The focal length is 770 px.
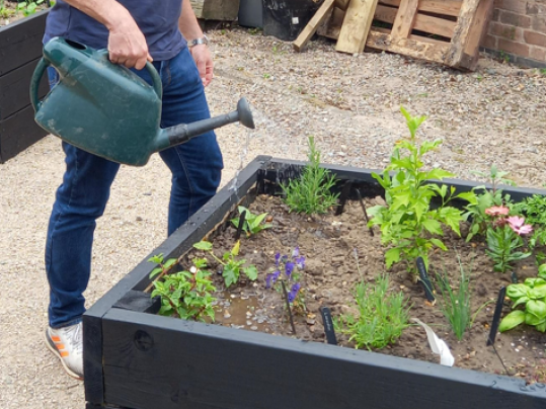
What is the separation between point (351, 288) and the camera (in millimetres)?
2143

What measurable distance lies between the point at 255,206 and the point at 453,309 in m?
0.91

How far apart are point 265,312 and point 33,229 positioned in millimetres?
2044

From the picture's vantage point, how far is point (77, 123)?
77.3 inches

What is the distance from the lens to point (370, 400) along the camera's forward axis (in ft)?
5.14

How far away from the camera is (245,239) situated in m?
2.39

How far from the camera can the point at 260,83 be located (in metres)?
5.87

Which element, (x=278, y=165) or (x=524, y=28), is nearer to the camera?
(x=278, y=165)

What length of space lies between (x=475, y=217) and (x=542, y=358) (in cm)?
62

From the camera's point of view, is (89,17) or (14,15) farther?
(14,15)

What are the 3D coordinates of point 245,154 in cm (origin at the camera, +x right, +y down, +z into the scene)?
(-16, -29, 450)

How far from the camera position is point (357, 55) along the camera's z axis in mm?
6497

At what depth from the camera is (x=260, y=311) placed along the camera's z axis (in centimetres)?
200

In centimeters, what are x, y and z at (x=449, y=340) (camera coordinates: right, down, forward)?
(43, 33, 187)

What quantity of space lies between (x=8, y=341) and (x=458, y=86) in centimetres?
406

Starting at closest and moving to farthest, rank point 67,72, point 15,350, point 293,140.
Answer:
point 67,72 < point 15,350 < point 293,140

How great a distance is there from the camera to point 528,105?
5493 mm

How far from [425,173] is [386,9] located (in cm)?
494

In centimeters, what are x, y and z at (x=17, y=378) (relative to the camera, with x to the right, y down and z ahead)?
(-89, 60, 265)

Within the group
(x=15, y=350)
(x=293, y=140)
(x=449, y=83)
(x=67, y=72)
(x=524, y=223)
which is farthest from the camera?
(x=449, y=83)

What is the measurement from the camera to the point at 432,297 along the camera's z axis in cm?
204

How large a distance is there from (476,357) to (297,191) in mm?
937

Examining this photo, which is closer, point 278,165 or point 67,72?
point 67,72
